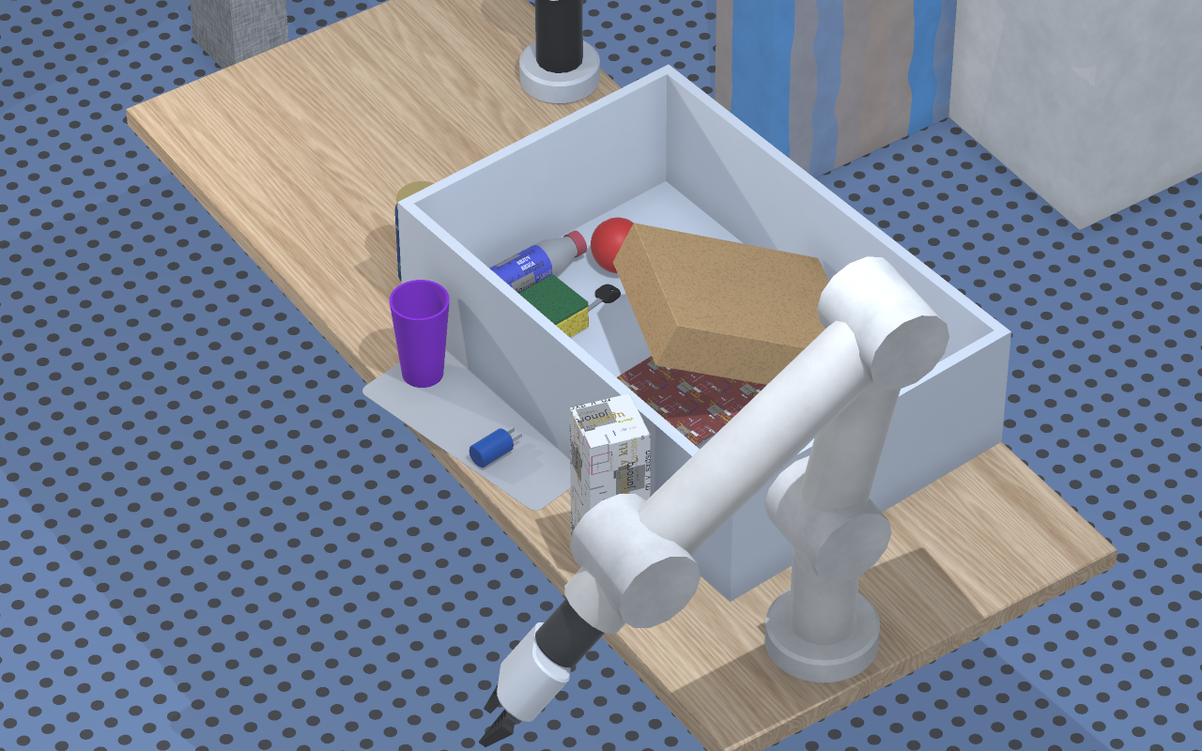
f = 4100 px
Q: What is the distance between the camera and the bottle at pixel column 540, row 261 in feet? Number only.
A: 16
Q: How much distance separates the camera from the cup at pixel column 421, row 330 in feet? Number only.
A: 15
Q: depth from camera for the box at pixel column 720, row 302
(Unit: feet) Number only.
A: 15
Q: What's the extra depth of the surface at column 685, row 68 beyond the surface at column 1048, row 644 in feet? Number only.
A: 3
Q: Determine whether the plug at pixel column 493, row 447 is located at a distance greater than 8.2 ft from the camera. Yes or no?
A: yes
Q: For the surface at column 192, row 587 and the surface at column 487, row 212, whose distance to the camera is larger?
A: surface at column 192, row 587
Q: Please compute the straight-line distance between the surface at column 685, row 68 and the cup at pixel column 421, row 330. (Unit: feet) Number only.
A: 6
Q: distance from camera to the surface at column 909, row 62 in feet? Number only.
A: 21
